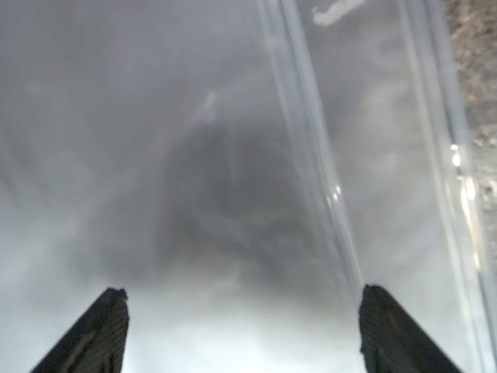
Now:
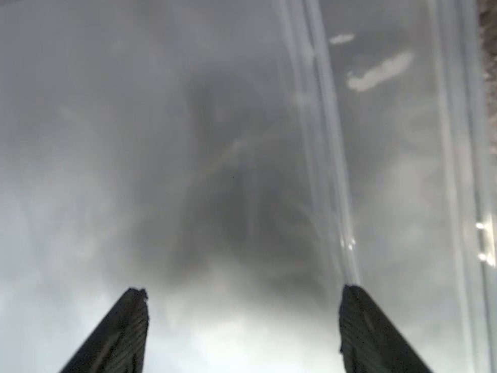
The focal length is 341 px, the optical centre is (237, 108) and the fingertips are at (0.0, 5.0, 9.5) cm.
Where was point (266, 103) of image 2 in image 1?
[236, 50]
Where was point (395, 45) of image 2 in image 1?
out of view
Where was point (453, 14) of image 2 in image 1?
out of view
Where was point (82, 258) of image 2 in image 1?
[64, 239]
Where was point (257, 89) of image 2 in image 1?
[226, 38]
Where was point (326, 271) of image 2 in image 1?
[311, 213]
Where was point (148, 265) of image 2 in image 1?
[133, 238]
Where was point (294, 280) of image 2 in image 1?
[281, 226]
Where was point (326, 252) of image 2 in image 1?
[309, 192]
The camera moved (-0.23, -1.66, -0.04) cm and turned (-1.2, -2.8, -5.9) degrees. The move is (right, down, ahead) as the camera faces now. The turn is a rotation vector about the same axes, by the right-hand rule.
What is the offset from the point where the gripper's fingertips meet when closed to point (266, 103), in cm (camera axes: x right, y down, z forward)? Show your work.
Same point in image 1: (236, 50)
Lens distortion: small
Corrected for the turn = (236, 50) rotated by (1.2, 2.8, 5.9) degrees = (259, 44)
Parallax in y = 44 - 103 = -59 px
Pixels from centre = 44 - 108 = -64 px
Depth = (focal length * move down - pixels from centre * move ahead) / parallax = (341 * (-1.66) - (-64) * (-0.04)) / (-59) = (-566.06 - 2.56) / (-59) = -568.62 / (-59) = 9.6 cm
Right of the camera = (x - centre x) * depth / focal length = (266 - 237) * 9.6 / 341 = 0.8 cm
Down from the camera = (y - centre y) * depth / focal length = (103 - 108) * 9.6 / 341 = -0.1 cm
From the fingertips = (right, down, depth) - fingertips = (0.8, -0.1, 9.6) - (0.0, 5.0, 9.5) = (0.8, -5.1, 0.1) cm
Would closing now pinch that exact spot? no
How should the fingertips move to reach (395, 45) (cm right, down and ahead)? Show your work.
Same point in image 1: out of view, so can't triangulate
Depth by eye: about 9.2 cm
Right of the camera = (x - centre x) * depth / focal length = (395 - 237) * 9.2 / 341 = 4.3 cm
Down from the camera = (y - centre y) * depth / focal length = (45 - 108) * 9.2 / 341 = -1.7 cm
From the fingertips = (right, down, depth) - fingertips = (4.3, -1.7, 9.2) - (0.0, 5.0, 9.5) = (4.3, -6.7, -0.3) cm
Would closing now pinch that exact spot? no
